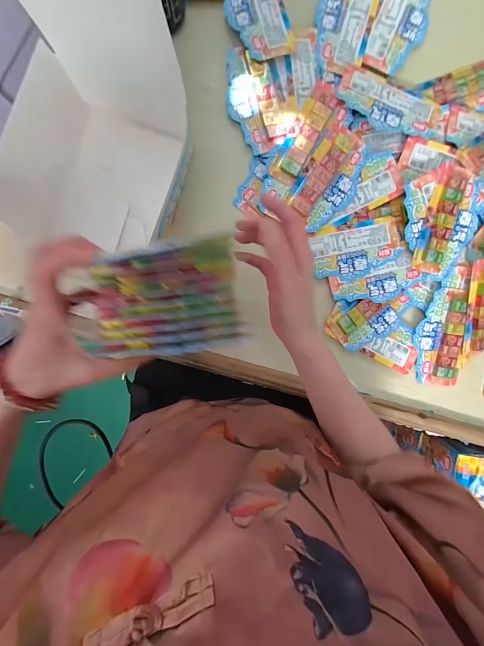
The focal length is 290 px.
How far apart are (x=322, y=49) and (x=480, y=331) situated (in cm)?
45.7

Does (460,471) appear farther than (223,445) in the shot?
Yes

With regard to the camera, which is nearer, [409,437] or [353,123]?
[353,123]

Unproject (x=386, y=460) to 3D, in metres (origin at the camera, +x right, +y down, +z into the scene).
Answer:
(0.150, 0.143, 0.305)

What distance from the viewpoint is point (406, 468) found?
29.5 centimetres

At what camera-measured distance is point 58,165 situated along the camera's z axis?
36.7cm

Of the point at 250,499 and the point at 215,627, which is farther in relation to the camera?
the point at 250,499

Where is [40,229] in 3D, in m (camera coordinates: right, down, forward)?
(-0.251, -0.117, 0.365)

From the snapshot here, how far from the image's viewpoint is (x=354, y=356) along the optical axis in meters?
0.438

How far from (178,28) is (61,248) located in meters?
0.384

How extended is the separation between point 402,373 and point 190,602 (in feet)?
1.326

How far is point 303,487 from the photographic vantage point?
0.220m

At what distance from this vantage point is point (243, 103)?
40.5 centimetres

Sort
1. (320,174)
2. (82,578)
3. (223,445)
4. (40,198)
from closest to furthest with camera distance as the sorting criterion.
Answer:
(82,578) < (223,445) < (40,198) < (320,174)

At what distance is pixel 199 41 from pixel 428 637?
62.7 centimetres

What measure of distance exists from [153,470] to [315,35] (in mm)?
571

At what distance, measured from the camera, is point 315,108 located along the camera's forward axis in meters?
0.393

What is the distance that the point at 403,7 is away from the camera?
40.8 centimetres

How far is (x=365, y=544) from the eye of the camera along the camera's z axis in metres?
0.195

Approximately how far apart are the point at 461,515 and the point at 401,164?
42.6 centimetres

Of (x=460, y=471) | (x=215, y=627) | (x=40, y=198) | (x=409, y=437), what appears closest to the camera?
(x=215, y=627)

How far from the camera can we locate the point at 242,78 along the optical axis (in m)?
0.403

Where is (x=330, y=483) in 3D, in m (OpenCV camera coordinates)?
(0.071, 0.129, 0.237)
